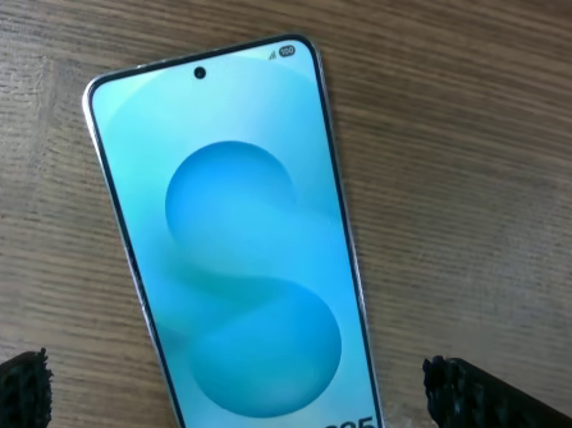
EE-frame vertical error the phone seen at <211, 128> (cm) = up: 4.5
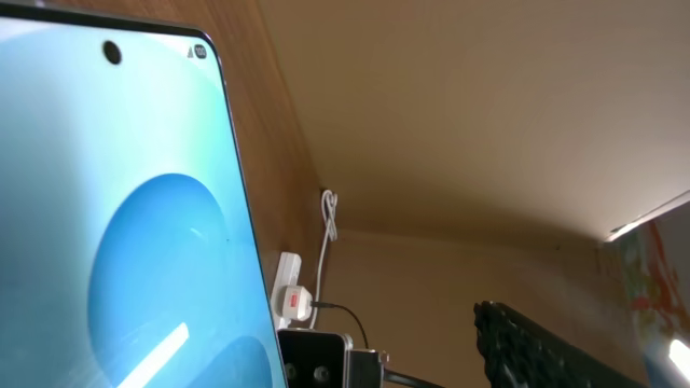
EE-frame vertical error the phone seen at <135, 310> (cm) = up: 2.9
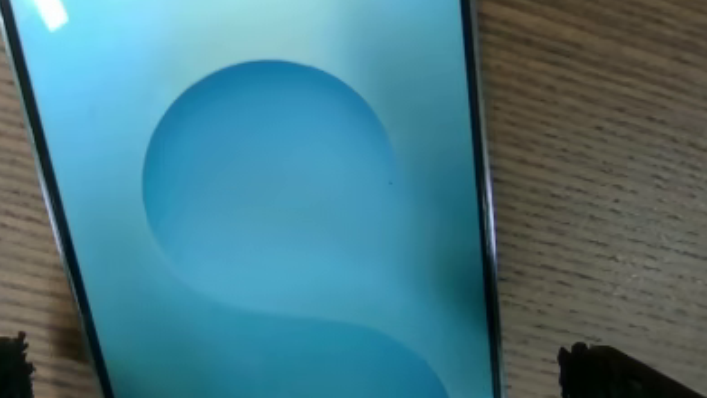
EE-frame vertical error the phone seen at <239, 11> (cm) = up: 5.4
